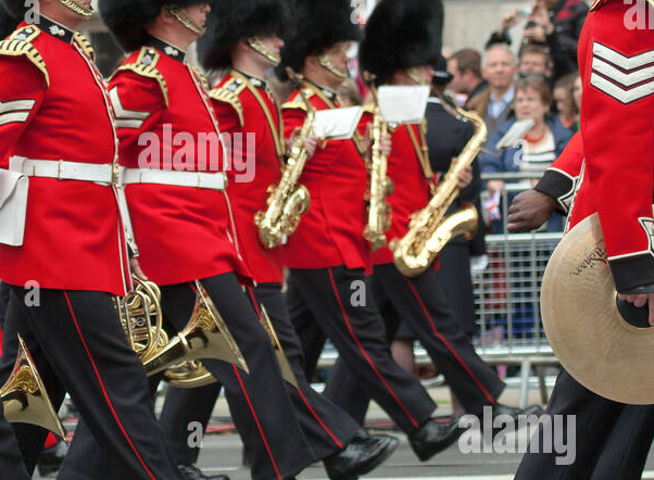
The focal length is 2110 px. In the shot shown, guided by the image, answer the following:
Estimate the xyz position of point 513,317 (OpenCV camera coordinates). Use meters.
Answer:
(0.96, 0.40, 10.96)

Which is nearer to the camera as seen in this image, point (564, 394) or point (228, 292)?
point (564, 394)

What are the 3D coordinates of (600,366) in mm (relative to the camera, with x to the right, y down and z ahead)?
(612, 284, 4791)

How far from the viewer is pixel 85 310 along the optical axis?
6.13 m

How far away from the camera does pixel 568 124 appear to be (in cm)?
1163

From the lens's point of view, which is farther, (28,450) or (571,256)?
(28,450)

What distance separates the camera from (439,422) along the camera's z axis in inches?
352

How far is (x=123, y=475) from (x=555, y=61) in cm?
657

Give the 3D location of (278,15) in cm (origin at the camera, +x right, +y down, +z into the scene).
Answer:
(-20, -95, 891)

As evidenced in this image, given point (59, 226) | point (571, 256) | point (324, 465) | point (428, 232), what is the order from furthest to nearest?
point (428, 232) > point (324, 465) > point (59, 226) > point (571, 256)

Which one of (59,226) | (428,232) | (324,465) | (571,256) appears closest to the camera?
(571,256)

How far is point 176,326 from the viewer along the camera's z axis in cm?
708

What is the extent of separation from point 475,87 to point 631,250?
25.9 ft

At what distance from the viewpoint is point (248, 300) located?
7185mm

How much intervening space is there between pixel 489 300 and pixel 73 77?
5061mm

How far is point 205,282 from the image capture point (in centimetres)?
706

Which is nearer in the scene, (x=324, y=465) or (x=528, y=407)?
(x=324, y=465)

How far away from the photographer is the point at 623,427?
616 cm

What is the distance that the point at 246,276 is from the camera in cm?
724

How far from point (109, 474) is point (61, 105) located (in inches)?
64.1

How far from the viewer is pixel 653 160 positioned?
16.4 ft

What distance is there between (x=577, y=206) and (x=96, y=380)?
1.71m

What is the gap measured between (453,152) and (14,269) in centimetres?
429
